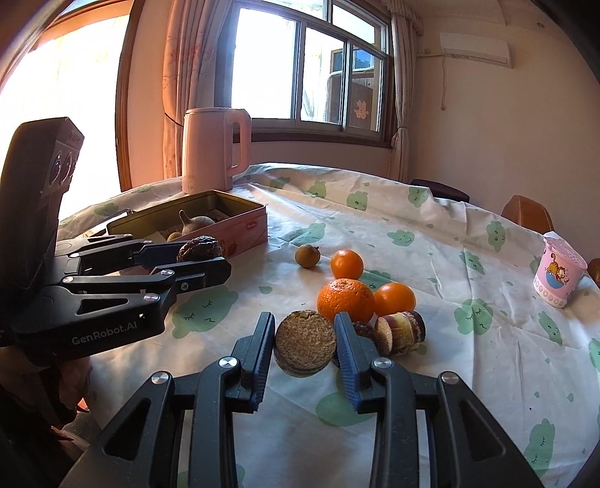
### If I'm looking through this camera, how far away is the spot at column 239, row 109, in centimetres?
Around 43.5 centimetres.

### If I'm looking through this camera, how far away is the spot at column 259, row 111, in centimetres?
Around 126.9 centimetres.

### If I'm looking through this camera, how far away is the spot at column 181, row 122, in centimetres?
Around 85.0 centimetres.

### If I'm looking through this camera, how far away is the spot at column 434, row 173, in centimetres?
Around 209.7 centimetres.

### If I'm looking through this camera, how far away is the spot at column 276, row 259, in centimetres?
Around 26.7 centimetres.

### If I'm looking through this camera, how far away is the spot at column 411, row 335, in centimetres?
Around 14.2 centimetres.

